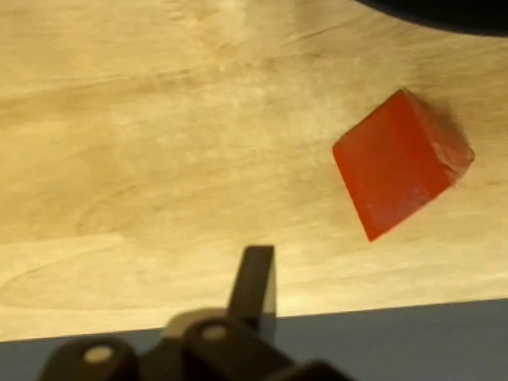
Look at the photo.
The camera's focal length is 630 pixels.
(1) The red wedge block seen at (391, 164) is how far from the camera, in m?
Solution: Its depth is about 0.237 m.
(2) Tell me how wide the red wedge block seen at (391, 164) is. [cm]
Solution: 4.9 cm
